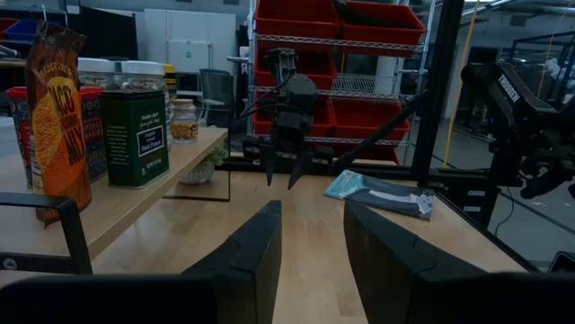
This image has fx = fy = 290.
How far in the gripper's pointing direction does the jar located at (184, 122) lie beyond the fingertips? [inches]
About 11.9 in.

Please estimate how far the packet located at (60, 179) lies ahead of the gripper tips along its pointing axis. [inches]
About 3.0 in.

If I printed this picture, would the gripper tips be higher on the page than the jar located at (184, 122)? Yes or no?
No.

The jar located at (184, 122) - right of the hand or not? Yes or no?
No.

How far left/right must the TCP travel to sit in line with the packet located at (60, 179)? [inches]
Left by 6.3 in.

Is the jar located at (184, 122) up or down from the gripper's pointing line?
Down.

